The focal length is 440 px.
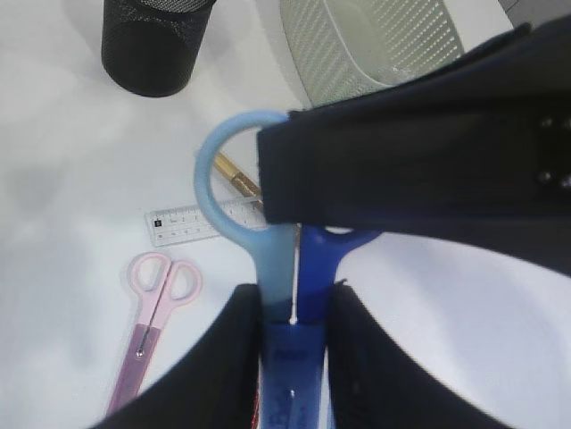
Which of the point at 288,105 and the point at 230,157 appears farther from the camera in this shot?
the point at 288,105

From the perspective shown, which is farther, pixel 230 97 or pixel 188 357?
pixel 230 97

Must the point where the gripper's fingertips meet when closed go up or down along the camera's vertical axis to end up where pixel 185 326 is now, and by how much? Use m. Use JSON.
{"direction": "down", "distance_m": 0.061}

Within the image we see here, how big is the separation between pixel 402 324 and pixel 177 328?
19.6 centimetres

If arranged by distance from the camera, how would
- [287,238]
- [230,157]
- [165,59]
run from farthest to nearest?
[230,157] → [165,59] → [287,238]

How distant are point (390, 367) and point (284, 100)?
38.5 centimetres

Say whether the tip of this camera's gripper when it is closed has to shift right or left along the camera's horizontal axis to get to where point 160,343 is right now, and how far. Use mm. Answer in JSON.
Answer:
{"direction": "left", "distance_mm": 91}

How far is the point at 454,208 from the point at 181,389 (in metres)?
0.053

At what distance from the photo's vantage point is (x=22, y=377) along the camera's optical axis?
0.906 feet

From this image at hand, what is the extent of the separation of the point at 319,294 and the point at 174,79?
12.40 inches

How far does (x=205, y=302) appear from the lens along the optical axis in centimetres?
33.6

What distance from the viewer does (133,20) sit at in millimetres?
312

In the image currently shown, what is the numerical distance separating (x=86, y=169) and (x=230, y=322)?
286 mm

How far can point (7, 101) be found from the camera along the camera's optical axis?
0.337 meters

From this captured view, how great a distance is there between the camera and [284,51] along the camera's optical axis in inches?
18.41

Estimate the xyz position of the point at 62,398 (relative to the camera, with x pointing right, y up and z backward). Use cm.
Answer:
(-14.1, -12.5, -28.0)

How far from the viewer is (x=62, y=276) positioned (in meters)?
0.306

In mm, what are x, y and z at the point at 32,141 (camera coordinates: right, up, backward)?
(-190, 43, -333)

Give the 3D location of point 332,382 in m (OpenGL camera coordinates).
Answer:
(0.011, -0.044, -0.106)

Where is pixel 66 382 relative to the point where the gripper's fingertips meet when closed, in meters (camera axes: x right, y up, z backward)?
(-0.143, -0.085, -0.163)

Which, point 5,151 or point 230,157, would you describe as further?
point 230,157

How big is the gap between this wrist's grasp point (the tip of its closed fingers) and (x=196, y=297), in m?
0.229

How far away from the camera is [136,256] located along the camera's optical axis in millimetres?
329

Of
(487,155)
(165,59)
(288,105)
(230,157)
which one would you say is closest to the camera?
(487,155)

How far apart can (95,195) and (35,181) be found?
41 millimetres

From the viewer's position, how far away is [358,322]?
3.78 inches

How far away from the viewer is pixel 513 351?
42.6 centimetres
